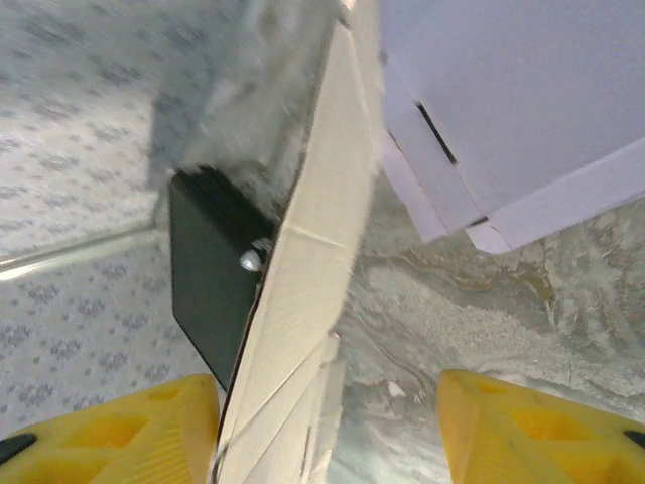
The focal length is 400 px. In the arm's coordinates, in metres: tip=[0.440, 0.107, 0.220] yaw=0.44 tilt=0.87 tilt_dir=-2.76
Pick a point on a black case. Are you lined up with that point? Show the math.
Black case: at (216, 224)
Going straight down, the gripper lands at: (609, 207)
Offset right in the image ≈ -0.354 m
Offset up in the image ≈ -0.084 m
Image right, in the arm's axes = (cos(yaw), sin(yaw)) = (cos(0.44), sin(0.44)) = (0.905, 0.426)
Image up, in the arm's axes = (-sin(yaw), cos(yaw)) = (-0.426, 0.905)
Move = offset right × image right + offset up × image up = -0.354 × (0.905, 0.426) + (-0.084) × (-0.426, 0.905) = (-0.285, -0.227) m
Target = tip + move = (0.440, 0.107) + (-0.285, -0.227) = (0.155, -0.120) m
Length of the move = √((-0.285)² + (-0.227)²) = 0.364 m
Lined up (within 0.02 m)? 0.364 ≥ 0.02, so no
